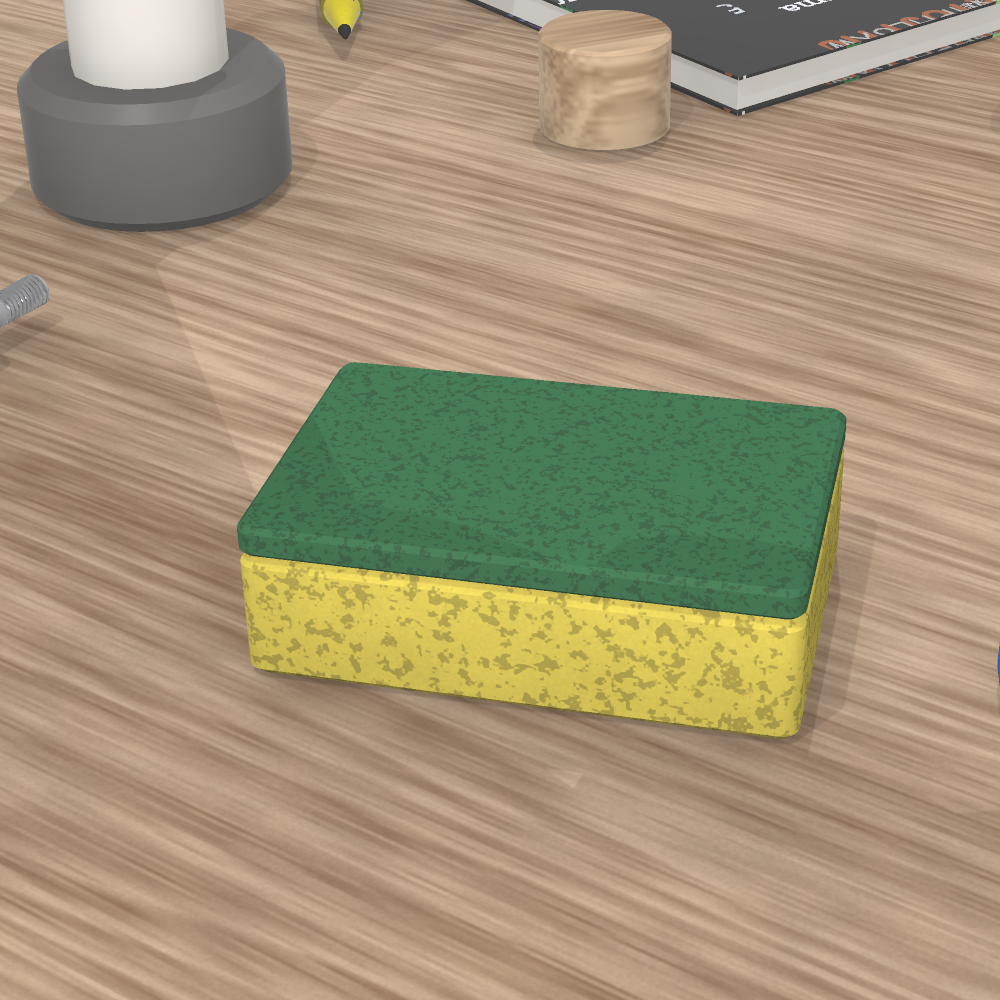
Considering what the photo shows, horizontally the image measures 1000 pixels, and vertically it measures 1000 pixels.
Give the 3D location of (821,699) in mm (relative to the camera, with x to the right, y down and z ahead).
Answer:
(57, 35, 377)

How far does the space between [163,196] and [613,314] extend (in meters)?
0.125

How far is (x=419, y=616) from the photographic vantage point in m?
0.371

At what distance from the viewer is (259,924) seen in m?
0.331

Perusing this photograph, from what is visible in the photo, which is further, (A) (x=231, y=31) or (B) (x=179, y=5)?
(A) (x=231, y=31)

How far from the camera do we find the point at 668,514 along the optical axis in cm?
37.1

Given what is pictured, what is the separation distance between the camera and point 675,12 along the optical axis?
0.661 metres

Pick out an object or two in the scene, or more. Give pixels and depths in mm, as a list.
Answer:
- sponge (550,546): 364 mm

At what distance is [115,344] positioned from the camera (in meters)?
0.502

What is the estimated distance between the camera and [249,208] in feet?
1.859

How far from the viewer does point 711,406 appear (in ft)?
1.326

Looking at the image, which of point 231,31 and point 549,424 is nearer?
point 549,424

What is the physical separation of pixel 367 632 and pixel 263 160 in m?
0.220

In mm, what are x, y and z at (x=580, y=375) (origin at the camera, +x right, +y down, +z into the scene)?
(18, -28, 484)

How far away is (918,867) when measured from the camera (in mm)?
339

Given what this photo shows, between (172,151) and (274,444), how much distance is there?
118mm

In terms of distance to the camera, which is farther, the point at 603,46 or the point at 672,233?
the point at 603,46

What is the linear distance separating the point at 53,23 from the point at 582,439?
37.7 cm
